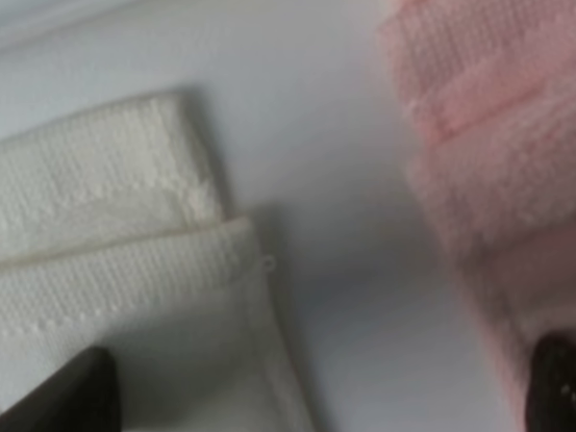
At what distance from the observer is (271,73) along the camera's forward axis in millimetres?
106

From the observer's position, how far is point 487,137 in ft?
0.350

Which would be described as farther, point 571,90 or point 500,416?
point 500,416

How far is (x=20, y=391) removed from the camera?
0.125 meters

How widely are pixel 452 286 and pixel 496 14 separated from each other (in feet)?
0.161

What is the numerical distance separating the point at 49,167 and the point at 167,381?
4.6 cm

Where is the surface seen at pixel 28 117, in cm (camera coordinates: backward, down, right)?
(-10.7, -1.7, -4.3)

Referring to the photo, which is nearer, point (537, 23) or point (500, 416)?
point (537, 23)

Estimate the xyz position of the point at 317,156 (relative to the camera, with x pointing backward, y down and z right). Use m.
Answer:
(-0.111, -0.010, 0.005)

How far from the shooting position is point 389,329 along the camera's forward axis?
0.122m

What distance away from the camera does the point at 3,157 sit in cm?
10.9

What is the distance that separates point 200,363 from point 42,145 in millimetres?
50

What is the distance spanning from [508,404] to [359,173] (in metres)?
0.057

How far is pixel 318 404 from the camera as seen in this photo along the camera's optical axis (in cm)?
12.8

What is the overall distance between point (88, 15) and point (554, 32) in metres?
0.075

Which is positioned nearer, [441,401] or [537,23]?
[537,23]

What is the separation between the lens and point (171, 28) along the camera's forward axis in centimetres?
10.3

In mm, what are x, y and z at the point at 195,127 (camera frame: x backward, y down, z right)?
(-108, -15, -16)

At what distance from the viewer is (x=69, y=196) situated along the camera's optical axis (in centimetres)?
11.2

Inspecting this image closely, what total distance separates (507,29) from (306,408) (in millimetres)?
79

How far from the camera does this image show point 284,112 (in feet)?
0.354
